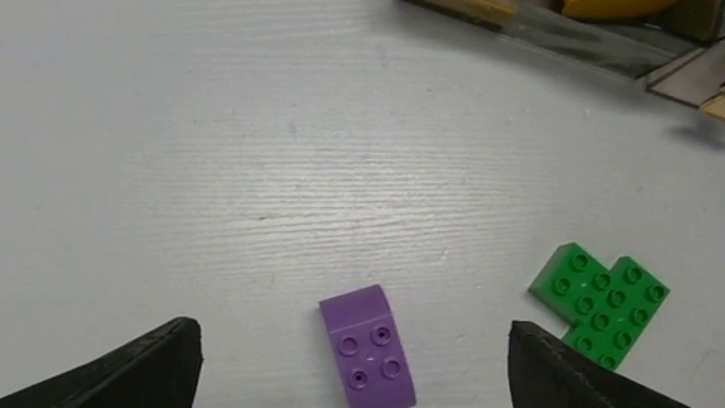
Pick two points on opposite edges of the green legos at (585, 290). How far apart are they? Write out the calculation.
Real size ≈ 6.6 cm
Opposite edges: (547, 263), (642, 331)
Size in pixels = sqrt((642 - 547)^2 + (331 - 263)^2) = 117 px
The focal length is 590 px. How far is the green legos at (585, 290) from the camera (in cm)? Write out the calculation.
Depth = focal length * real size / size in pixels = 590 * 6.6 / 117 = 33.3 cm
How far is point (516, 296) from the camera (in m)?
0.323
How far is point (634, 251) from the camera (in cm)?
33.3
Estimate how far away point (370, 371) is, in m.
0.272
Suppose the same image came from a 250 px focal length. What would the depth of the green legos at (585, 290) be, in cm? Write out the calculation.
Depth = focal length * real size / size in pixels = 250 * 6.6 / 117 = 14.1 cm
